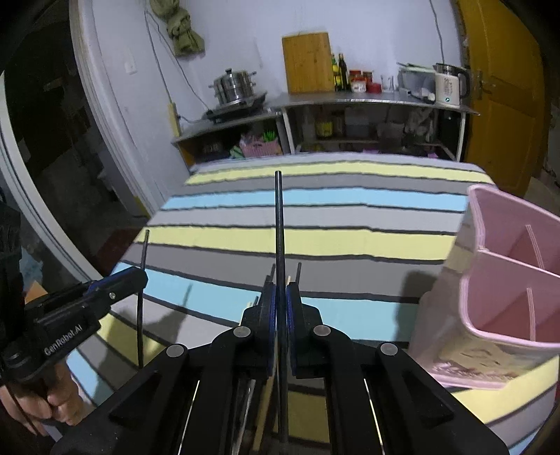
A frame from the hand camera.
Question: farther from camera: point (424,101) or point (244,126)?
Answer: point (244,126)

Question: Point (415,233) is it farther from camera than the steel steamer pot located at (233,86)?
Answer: nope

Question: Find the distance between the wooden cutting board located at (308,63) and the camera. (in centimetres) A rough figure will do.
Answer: approx. 104 cm

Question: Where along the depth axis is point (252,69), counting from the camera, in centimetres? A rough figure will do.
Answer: approx. 117 cm

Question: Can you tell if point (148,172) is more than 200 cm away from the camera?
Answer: nope

